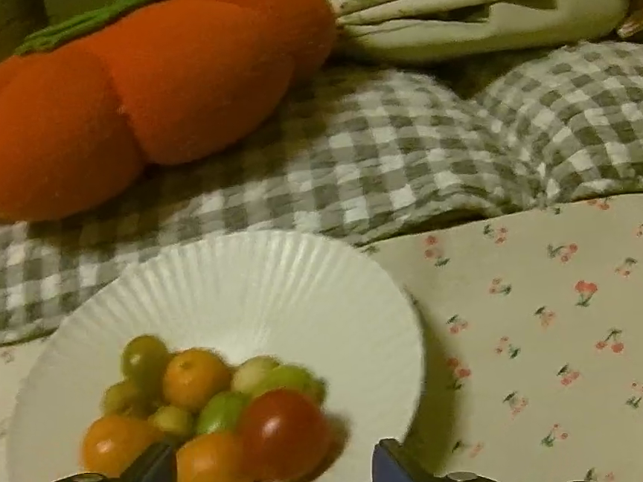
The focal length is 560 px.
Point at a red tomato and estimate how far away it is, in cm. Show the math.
Position in the image: (284, 434)
Edge pixels: (271, 390), (301, 481)
Span in the image = √((301 − 271)² + (481 − 390)²) = 96 px
Real span ≈ 3.9 cm
Distance from the camera = focal length × real span ÷ span in the image = 560 × 3.9 ÷ 96 = 22.8 cm
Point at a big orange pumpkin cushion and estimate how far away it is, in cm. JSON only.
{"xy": [141, 88], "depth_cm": 32.2}
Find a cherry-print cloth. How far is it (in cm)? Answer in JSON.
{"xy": [631, 341], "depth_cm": 23.8}
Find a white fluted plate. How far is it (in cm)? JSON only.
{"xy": [274, 281], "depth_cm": 31.1}
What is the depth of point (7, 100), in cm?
34.0
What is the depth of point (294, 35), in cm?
36.1
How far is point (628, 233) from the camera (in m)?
0.276
